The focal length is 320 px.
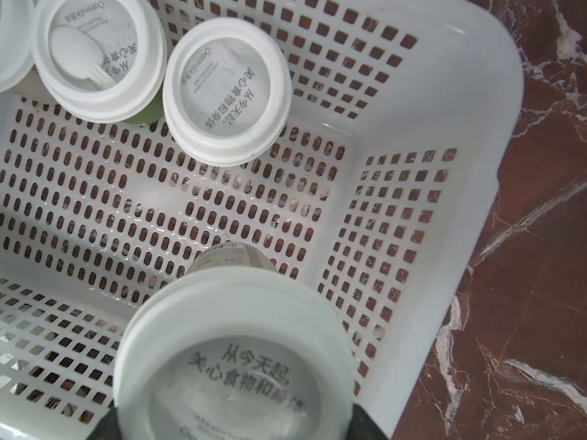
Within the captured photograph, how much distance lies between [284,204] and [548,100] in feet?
0.700

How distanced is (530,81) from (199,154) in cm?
26.1

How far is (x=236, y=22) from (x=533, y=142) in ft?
0.802

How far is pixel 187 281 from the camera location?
82 mm

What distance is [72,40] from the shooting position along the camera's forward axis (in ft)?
0.537

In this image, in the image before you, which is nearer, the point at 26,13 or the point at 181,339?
the point at 181,339

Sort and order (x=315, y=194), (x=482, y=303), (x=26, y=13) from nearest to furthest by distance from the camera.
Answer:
(x=26, y=13)
(x=315, y=194)
(x=482, y=303)

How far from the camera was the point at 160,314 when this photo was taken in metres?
0.077

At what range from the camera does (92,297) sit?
0.235 m

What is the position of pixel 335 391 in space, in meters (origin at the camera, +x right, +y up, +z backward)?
(0.010, -0.041, -0.082)

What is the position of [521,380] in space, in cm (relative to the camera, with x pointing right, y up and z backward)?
(18.2, -12.4, -29.1)

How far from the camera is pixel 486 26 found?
16.4 centimetres

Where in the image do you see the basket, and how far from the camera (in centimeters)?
[501, 57], 16.5 centimeters

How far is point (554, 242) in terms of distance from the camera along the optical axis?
0.290 meters

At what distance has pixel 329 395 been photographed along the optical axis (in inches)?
3.24

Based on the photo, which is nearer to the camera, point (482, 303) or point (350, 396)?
point (350, 396)

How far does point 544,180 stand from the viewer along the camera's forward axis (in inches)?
11.31

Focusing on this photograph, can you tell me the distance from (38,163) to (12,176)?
0.97 inches
